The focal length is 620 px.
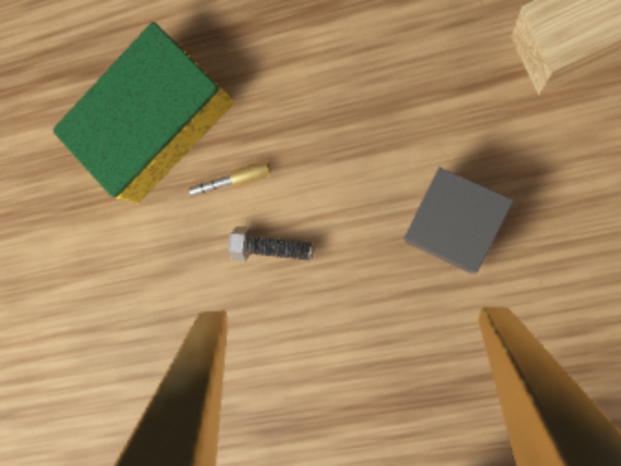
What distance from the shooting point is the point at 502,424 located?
359 millimetres

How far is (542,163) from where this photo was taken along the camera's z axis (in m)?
0.366

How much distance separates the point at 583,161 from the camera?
0.362 metres

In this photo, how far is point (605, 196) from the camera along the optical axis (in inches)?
14.12

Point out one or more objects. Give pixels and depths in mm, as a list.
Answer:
- block (457, 220): 330 mm
- bolt (266, 245): 378 mm
- plug (234, 179): 388 mm
- sponge (142, 115): 374 mm

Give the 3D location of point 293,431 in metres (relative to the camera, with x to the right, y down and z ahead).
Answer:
(-0.011, 0.123, 0.380)

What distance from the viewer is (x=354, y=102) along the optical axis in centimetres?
38.9

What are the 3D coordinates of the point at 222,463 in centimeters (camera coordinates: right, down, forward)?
(-5.6, 14.6, 38.6)

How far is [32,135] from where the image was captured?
427 millimetres

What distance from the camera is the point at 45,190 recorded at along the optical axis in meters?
0.422

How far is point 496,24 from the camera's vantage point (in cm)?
37.7
